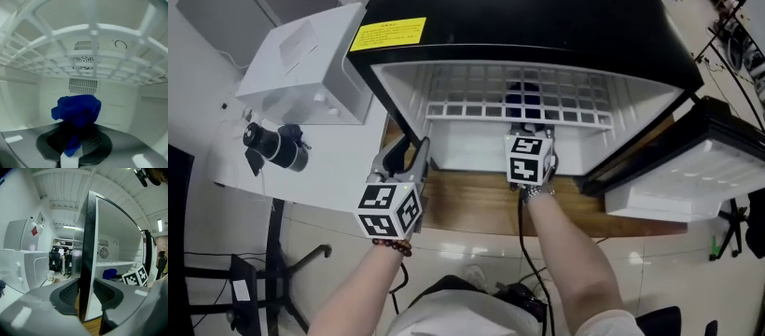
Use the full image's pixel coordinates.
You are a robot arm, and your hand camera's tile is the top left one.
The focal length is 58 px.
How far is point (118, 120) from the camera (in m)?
0.14
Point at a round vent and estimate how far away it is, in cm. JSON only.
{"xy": [84, 60], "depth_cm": 16.1}
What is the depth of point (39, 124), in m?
0.21
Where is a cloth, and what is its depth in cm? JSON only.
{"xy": [76, 111], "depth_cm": 7.9}
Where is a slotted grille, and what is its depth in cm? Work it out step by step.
Pixel: (83, 85)
Edge pixels: (69, 85), (97, 87)
Size in pixels = √((97 − 69)² + (87 − 85)²) = 28 px
Physical size ≈ 8.9 cm
Depth = focal length × physical size ÷ size in pixels = 58 × 8.9 ÷ 28 = 18.4 cm
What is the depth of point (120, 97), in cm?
14.5
